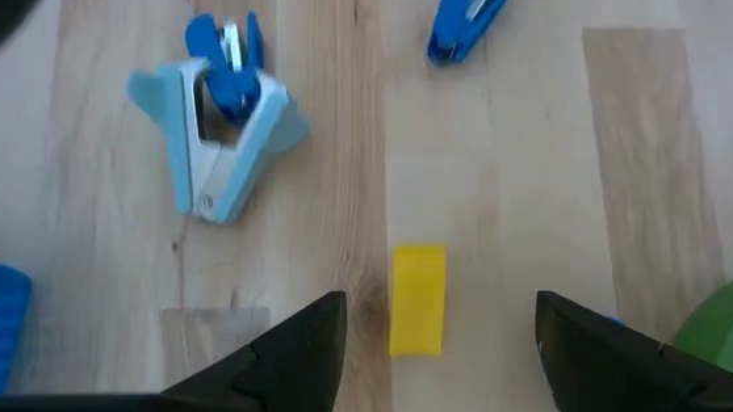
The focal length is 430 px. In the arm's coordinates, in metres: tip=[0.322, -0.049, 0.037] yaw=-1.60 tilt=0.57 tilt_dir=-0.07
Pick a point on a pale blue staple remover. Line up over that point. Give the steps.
Pale blue staple remover: pixel (217, 172)
Going straight down, the gripper lands at: (434, 313)
Gap right in the picture ≈ -0.074 m
Gap up in the picture ≈ 0.049 m
Picture right, in the arm's axes = (cos(yaw), sin(yaw)) = (cos(-1.60), sin(-1.60)) = (-0.029, -1.000)
Picture up, in the arm's axes = (-sin(yaw), cos(yaw)) = (1.000, -0.029)
Move = gap right · picture right + gap up · picture up = -0.074 · (-0.029, -1.000) + 0.049 · (1.000, -0.029) = (0.051, 0.073) m
New position = tip + move = (0.322, -0.049) + (0.051, 0.073) = (0.373, 0.024) m
Length of the move = √(0.051² + 0.073²) = 0.089 m
Lined up to begin with (within 0.02 m)? 0.089 ≥ 0.02, so no
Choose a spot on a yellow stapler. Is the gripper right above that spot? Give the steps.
Yellow stapler: pixel (418, 299)
Going straight down, the gripper lands at: (434, 313)
Gap right in the picture ≈ -0.005 m
Gap up in the picture ≈ 0.005 m
Picture right, in the arm's axes = (cos(yaw), sin(yaw)) = (cos(-1.60), sin(-1.60)) = (-0.029, -1.000)
Picture up, in the arm's axes = (-sin(yaw), cos(yaw)) = (1.000, -0.029)
Move = gap right · picture right + gap up · picture up = -0.005 · (-0.029, -1.000) + 0.005 · (1.000, -0.029) = (0.005, 0.005) m
New position = tip + move = (0.322, -0.049) + (0.005, 0.005) = (0.327, -0.044) m
Length of the move = √(0.005² + 0.005²) = 0.007 m
Lined up (within 0.02 m)? 0.007 < 0.02, so yes
